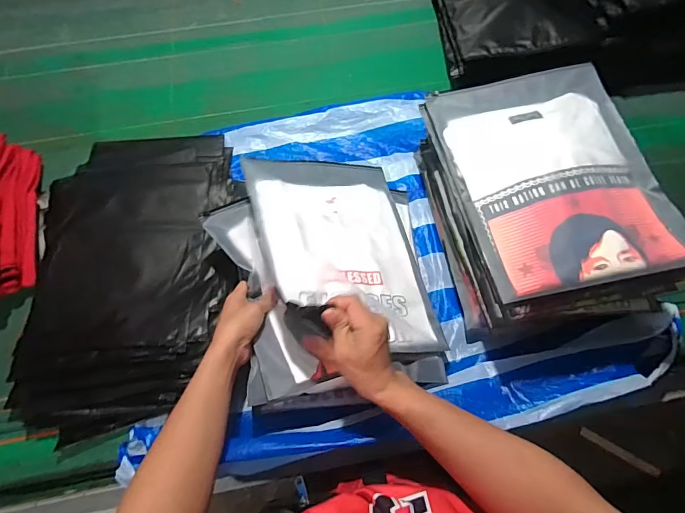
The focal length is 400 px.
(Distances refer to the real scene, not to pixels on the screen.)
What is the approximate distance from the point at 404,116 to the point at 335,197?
24.0cm

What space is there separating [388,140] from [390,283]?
0.317 metres

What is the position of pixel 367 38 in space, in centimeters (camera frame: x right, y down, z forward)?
(5.5, -48.1, 88.4)

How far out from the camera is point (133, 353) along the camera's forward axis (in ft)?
1.928

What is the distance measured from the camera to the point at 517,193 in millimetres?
521

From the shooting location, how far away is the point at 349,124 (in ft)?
2.548

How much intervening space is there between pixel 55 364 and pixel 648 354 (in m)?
0.853

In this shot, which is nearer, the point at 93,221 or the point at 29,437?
the point at 29,437

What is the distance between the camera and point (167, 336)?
0.590m

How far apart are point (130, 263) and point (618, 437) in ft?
5.304

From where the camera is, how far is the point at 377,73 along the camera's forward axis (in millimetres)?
867

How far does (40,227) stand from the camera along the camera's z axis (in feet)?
2.371

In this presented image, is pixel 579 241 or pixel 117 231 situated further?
pixel 117 231

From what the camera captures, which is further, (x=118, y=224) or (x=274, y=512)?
(x=118, y=224)

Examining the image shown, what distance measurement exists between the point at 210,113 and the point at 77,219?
32.8cm

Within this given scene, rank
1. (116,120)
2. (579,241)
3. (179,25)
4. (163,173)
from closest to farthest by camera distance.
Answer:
1. (579,241)
2. (163,173)
3. (116,120)
4. (179,25)

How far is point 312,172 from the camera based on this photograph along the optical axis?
26.01 inches

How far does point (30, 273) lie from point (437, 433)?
682 mm

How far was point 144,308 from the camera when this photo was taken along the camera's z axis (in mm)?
638

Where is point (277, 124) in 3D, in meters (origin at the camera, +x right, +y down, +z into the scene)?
(-0.124, -0.254, 0.776)

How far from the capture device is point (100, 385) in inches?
22.60

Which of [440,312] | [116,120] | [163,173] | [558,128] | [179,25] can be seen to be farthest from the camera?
[179,25]

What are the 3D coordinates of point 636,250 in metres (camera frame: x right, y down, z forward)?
(0.347, -0.007, 0.470)
